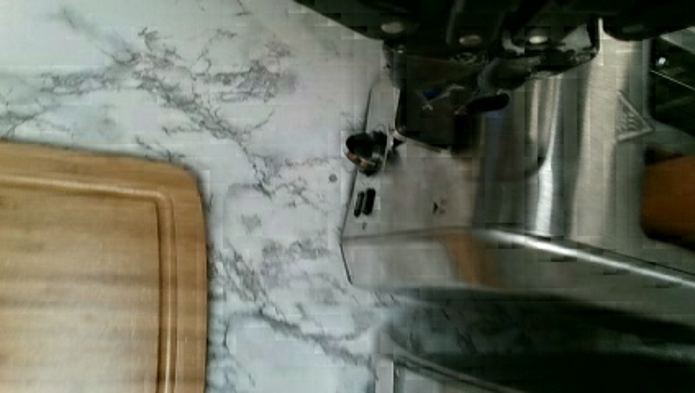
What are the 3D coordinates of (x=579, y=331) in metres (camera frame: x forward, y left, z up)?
(0.406, -0.179, -0.112)

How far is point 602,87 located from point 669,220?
58 mm

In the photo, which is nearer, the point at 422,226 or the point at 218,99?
the point at 422,226

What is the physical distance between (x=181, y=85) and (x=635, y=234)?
0.271 metres

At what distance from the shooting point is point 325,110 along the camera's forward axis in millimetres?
359

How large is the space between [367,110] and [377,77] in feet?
0.088

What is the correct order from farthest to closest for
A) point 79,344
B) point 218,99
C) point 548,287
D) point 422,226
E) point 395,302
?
point 395,302
point 218,99
point 79,344
point 422,226
point 548,287

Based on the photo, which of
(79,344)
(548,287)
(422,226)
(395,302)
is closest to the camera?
(548,287)

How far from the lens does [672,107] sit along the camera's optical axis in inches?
10.00

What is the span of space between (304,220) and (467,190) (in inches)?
6.24

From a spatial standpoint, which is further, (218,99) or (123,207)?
(218,99)

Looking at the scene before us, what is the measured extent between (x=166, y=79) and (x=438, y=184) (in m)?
0.200

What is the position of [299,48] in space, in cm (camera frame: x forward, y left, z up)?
(35.8, 4.0, 10.1)

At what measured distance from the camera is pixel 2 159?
10.77 inches

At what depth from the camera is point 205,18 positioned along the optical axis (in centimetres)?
33.9

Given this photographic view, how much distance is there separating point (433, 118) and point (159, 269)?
18.4 centimetres

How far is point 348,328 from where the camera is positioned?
343mm

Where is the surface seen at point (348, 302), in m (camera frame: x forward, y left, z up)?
(0.346, 0.005, -0.076)

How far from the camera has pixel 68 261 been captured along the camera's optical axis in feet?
0.909

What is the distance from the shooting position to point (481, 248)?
7.94 inches

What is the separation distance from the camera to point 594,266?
0.192 meters

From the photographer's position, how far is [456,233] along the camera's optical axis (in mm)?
209
